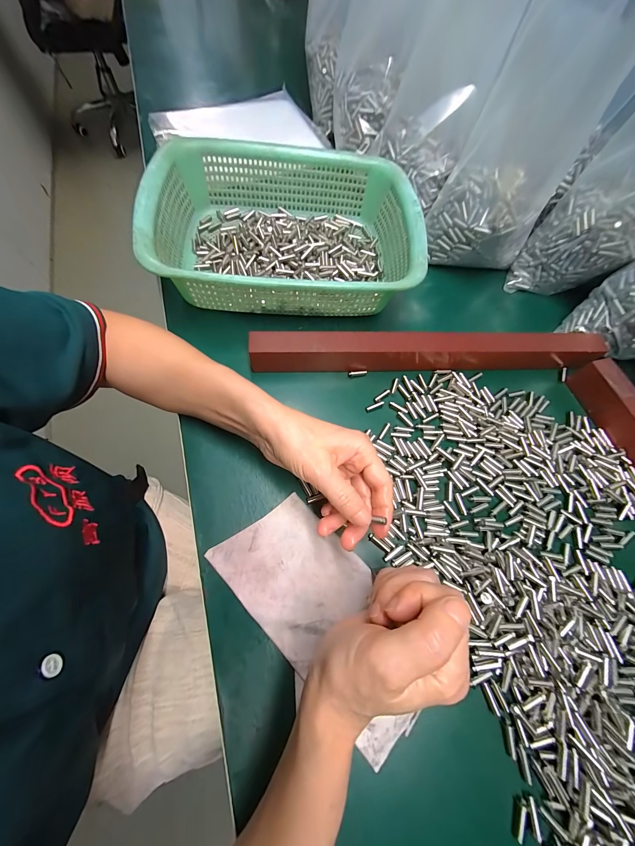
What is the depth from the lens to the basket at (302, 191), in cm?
33.8
